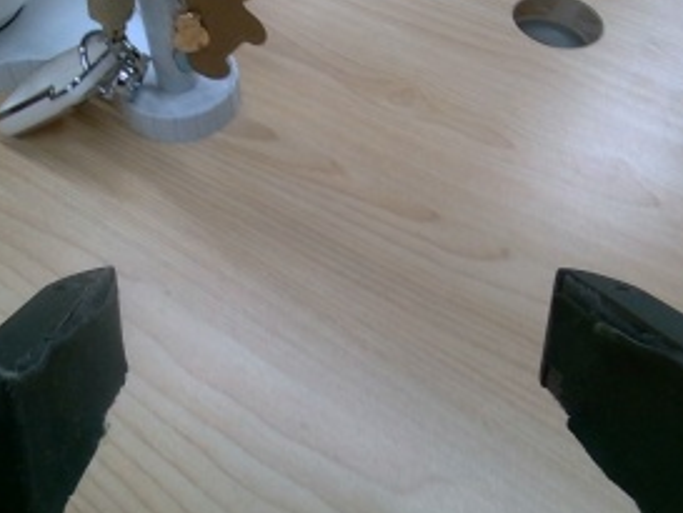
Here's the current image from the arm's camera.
Question: How far does the camera sit from pixel x=283, y=264?
[A] 4.3 inches [B] 8.6 inches [C] 33.9 inches [D] 17.1 inches
Answer: [B] 8.6 inches

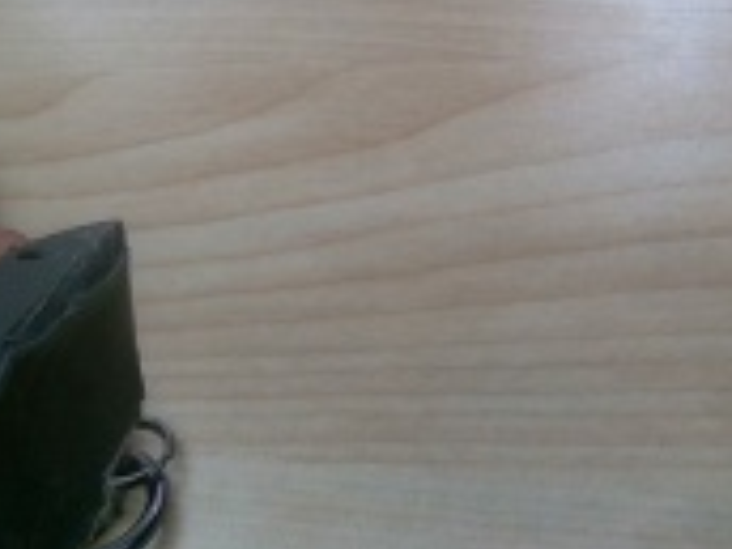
Question: How far does the camera sit from pixel x=708, y=210?
[A] 11.7 inches [B] 5.7 inches
Answer: [B] 5.7 inches

